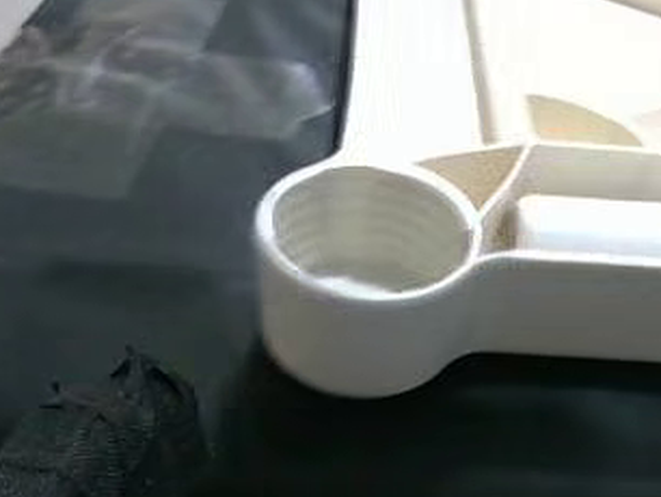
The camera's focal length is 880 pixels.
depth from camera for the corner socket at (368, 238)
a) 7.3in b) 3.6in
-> a)
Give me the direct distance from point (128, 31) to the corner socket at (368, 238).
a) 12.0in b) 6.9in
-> b)
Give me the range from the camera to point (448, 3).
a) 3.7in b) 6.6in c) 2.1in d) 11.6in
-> d)
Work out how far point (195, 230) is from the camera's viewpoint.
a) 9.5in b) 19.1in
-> a)
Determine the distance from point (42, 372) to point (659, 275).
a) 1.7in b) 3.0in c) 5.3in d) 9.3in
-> c)
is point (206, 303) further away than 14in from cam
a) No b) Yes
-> a)
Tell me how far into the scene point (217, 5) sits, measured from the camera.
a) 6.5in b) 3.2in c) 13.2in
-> c)
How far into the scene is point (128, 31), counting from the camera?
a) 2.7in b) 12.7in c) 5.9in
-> b)
